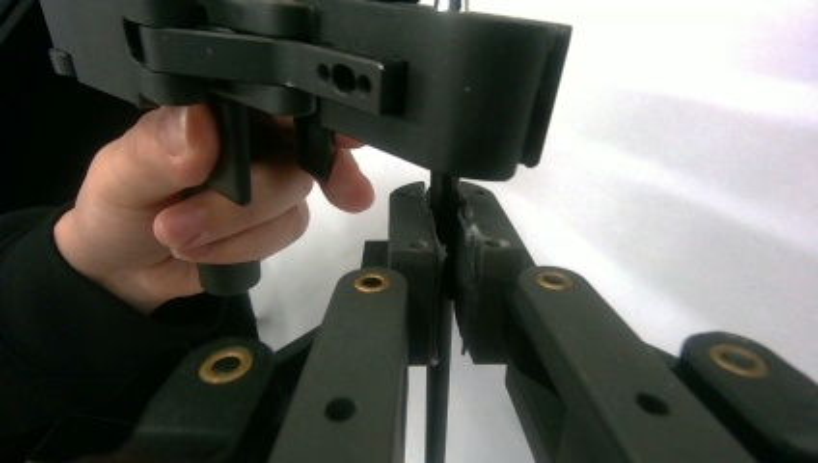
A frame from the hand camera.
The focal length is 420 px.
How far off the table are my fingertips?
approximately 2.9 inches

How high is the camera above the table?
approximately 5.8 inches

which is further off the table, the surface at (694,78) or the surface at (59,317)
the surface at (59,317)

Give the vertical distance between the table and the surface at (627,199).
approximately 0.0 inches

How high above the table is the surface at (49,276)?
approximately 5.2 inches

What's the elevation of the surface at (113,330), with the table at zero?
approximately 3.9 inches

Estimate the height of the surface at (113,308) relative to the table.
approximately 4.2 inches

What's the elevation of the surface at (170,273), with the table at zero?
approximately 3.9 inches

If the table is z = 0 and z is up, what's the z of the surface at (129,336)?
approximately 3.6 inches

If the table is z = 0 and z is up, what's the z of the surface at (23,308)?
approximately 5.2 inches

